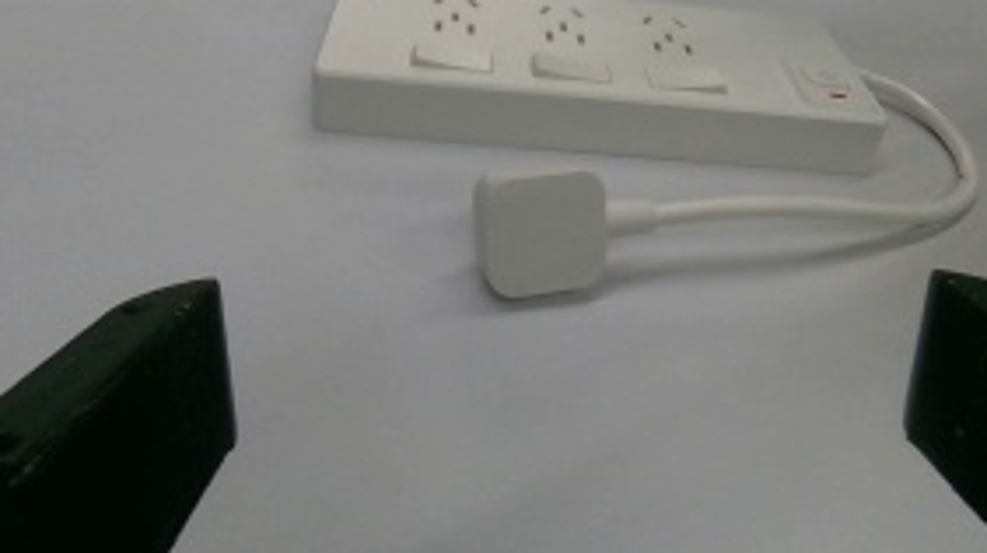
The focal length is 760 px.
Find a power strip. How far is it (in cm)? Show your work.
Position in the image: (491, 64)
Edges: (321, 50), (872, 99)
Size in pixels = √((872 - 321)² + (99 - 50)²) = 553 px
True size ≈ 20.9 cm
Depth = focal length × true size / size in pixels = 760 × 20.9 / 553 = 28.7 cm
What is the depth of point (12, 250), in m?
0.22
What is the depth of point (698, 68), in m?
0.29
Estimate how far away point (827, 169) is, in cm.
29.3
